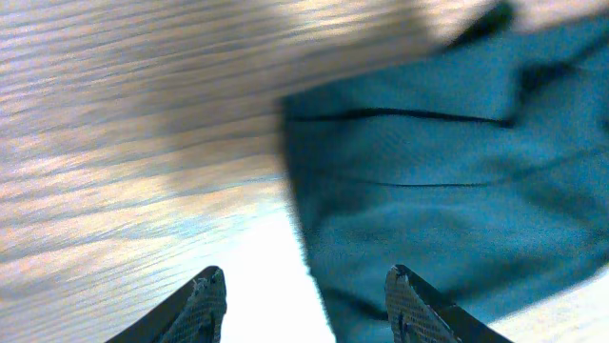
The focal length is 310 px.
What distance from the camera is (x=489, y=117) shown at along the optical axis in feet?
0.639

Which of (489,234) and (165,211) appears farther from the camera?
(489,234)

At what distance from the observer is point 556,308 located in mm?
204

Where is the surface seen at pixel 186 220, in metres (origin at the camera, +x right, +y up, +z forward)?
(-0.067, -0.027, 0.170)

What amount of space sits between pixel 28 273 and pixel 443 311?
0.199 metres

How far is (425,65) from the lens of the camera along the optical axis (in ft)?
0.615

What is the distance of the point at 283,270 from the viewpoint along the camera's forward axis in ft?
0.583

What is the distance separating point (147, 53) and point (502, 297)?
0.260 meters

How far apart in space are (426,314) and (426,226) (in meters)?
0.132

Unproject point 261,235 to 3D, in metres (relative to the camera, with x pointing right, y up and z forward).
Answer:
(-0.026, -0.036, 0.176)

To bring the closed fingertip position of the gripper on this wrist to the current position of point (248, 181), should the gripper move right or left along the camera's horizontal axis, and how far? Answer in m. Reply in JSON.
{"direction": "left", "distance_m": 0.032}

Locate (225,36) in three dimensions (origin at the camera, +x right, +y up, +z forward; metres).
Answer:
(-0.046, 0.075, 0.172)

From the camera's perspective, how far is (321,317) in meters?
0.181

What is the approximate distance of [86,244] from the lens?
16.2 centimetres

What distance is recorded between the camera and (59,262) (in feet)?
0.527

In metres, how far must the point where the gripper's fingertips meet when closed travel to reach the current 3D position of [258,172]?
0.091

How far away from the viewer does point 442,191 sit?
0.191 meters

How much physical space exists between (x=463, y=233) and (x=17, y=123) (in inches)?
10.15

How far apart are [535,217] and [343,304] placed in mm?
138

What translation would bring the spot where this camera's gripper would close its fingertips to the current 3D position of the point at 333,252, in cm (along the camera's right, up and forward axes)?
(1.6, -1.3, 8.6)

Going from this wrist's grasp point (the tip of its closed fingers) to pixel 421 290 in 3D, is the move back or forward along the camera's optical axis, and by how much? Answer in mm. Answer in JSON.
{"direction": "back", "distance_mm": 21}

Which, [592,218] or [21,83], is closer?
[21,83]

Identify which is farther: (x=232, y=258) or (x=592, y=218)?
(x=592, y=218)

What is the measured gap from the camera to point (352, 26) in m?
0.182

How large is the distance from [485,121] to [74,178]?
0.790 feet
